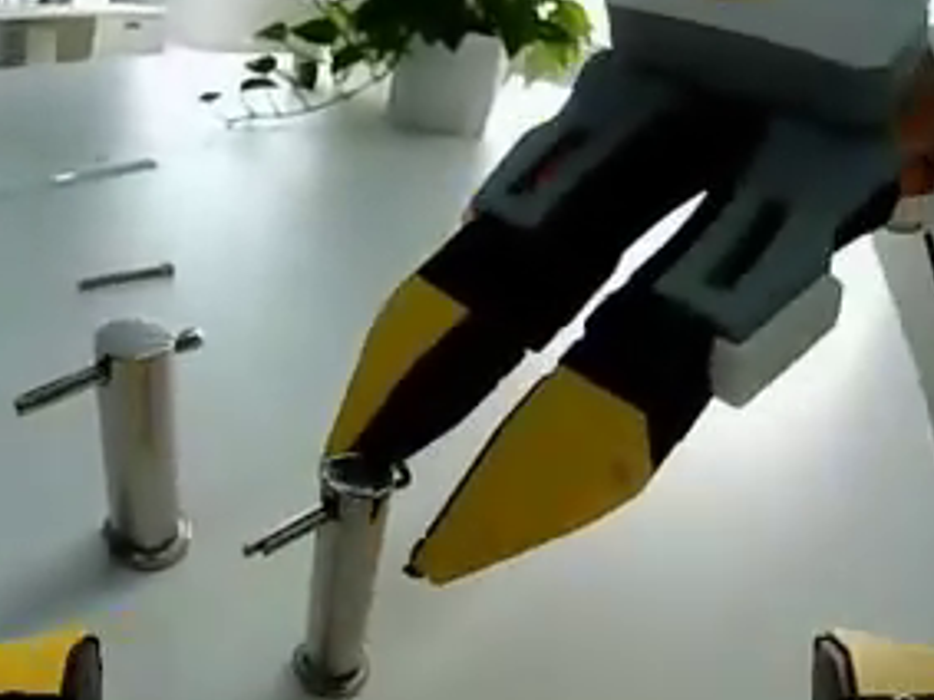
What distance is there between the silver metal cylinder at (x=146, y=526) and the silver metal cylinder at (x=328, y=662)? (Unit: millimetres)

About 60 mm

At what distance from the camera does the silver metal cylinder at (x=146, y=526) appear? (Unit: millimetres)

About 165 mm

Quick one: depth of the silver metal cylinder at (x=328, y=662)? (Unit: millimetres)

About 143 mm

